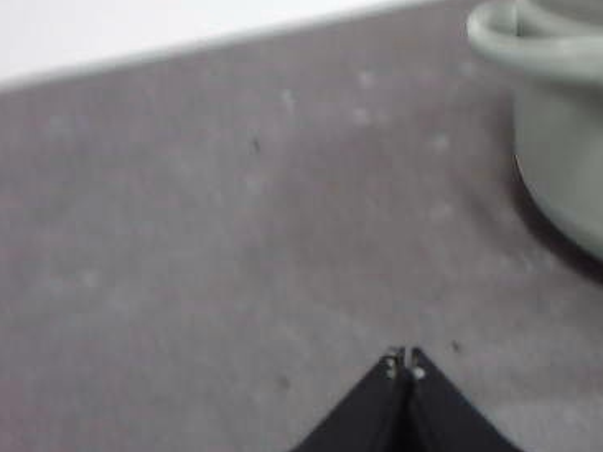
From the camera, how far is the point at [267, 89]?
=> About 0.613 meters
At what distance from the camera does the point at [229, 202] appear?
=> About 0.461 meters
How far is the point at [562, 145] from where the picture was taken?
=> About 0.298 meters
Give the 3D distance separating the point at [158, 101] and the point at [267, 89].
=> About 0.092 meters
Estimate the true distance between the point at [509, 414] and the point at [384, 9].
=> About 0.559 meters
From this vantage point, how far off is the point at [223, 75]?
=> About 0.665 meters
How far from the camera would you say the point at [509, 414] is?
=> About 0.270 meters
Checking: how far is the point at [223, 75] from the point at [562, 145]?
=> About 0.418 meters
